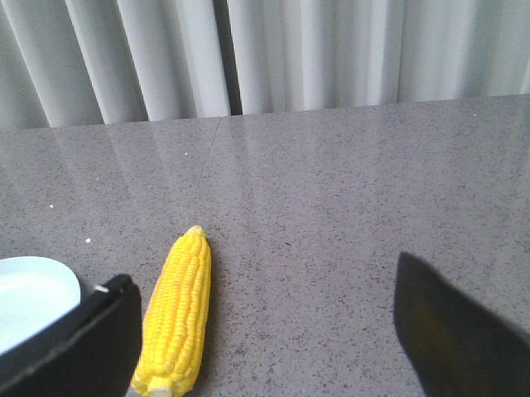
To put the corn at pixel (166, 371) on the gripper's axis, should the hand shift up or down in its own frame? Down
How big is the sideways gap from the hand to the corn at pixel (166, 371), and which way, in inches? Left by 2.7 in
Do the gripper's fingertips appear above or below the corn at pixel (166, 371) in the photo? Above
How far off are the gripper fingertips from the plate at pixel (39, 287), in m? Approximately 0.380 m
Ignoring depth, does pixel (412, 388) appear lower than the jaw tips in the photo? Yes
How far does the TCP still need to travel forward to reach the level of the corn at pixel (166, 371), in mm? Approximately 120 mm
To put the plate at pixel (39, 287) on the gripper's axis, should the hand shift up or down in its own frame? Down
